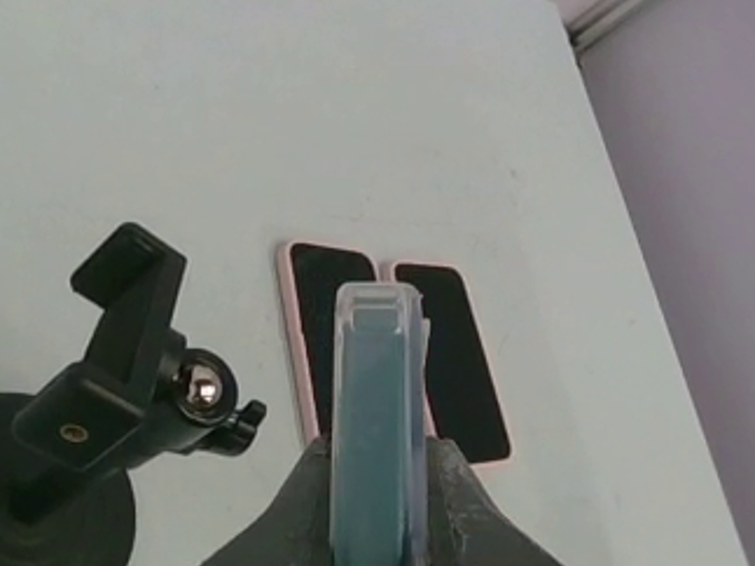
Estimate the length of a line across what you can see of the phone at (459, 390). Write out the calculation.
True size ≈ 14.3 cm
Edge pixels: (424, 266), (480, 462)
Size in pixels = √((480 - 424)² + (462 - 266)²) = 204 px
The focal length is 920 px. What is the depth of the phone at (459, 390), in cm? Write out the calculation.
Depth = focal length · true size / size in pixels = 920 · 14.3 / 204 = 64.5 cm
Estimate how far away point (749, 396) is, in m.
0.90
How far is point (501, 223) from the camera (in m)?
0.75
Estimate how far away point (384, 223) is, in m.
0.65
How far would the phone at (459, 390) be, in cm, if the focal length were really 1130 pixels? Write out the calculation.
Depth = focal length · true size / size in pixels = 1130 · 14.3 / 204 = 79.2 cm
